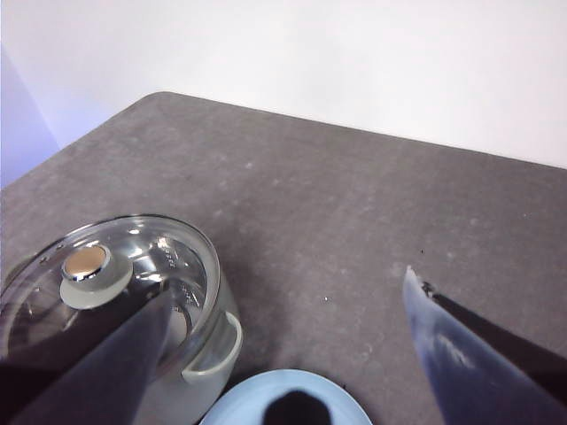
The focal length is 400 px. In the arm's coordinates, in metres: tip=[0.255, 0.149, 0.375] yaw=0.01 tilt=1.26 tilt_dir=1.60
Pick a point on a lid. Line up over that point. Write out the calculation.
Lid: at (93, 278)
Spot straight below the gripper: below the picture
Error right in the picture ≈ -0.184 m
Error up in the picture ≈ 0.154 m
Picture right, in the arm's axes = (cos(yaw), sin(yaw)) = (cos(0.01), sin(0.01)) = (1.000, 0.010)
Picture up, in the arm's axes = (-sin(yaw), cos(yaw)) = (-0.010, 1.000)
Move = error right × picture right + error up × picture up = -0.184 × (1.000, 0.010) + 0.154 × (-0.010, 1.000) = (-0.186, 0.152) m
Goal = tip + move = (0.255, 0.149) + (-0.186, 0.152) = (0.069, 0.301) m
Length of the move = √((-0.186)² + 0.152²) = 0.240 m
Lined up already (within 0.02 m)? 0.240 ≥ 0.02, so no
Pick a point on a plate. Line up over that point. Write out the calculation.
Plate: at (243, 406)
Spot straight below the gripper: below the picture
Error right in the picture ≈ -0.066 m
Error up in the picture ≈ 0.120 m
Picture right, in the arm's axes = (cos(yaw), sin(yaw)) = (cos(0.01), sin(0.01)) = (1.000, 0.010)
Picture up, in the arm's axes = (-sin(yaw), cos(yaw)) = (-0.010, 1.000)
Move = error right × picture right + error up × picture up = -0.066 × (1.000, 0.010) + 0.120 × (-0.010, 1.000) = (-0.067, 0.119) m
Goal = tip + move = (0.255, 0.149) + (-0.067, 0.119) = (0.188, 0.268) m
Length of the move = √((-0.067)² + 0.119²) = 0.137 m
Lined up already (within 0.02 m)? 0.137 ≥ 0.02, so no
